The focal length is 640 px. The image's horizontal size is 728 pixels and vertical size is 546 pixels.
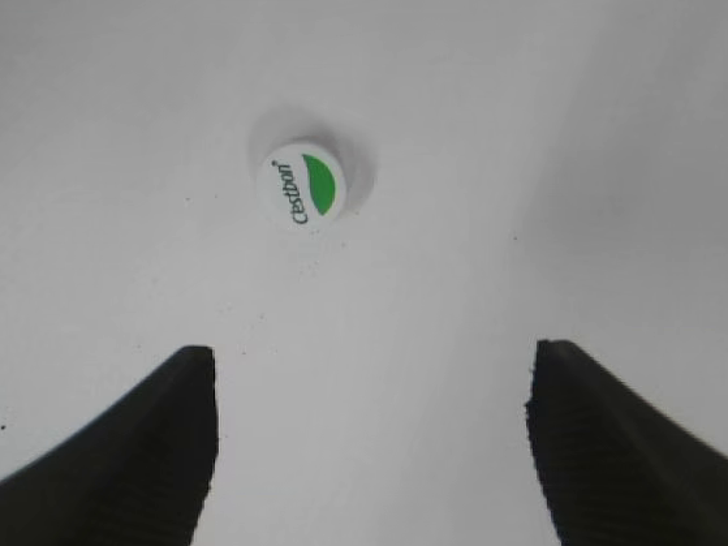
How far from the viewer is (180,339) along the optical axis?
231mm

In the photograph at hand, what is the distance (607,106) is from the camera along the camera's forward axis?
0.207 meters

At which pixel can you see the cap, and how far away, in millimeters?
[306,184], 206 millimeters

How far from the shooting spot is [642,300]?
0.740 ft

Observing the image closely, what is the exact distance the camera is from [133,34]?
20.3cm

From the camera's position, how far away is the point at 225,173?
0.703 ft

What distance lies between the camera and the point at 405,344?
0.231 meters

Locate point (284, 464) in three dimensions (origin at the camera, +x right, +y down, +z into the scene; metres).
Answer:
(-0.030, 0.072, 0.244)

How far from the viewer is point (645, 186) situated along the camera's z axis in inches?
8.44

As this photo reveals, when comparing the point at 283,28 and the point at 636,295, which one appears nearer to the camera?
the point at 283,28

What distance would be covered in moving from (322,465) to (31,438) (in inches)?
4.20

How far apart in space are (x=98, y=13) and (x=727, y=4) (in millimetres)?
197

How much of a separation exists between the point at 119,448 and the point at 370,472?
0.565 ft

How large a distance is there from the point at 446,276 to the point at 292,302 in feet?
0.180

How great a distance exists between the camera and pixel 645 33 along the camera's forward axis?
0.659 feet

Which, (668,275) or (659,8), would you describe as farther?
(668,275)

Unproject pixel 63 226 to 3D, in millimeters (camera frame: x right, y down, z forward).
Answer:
(-101, -16, 220)
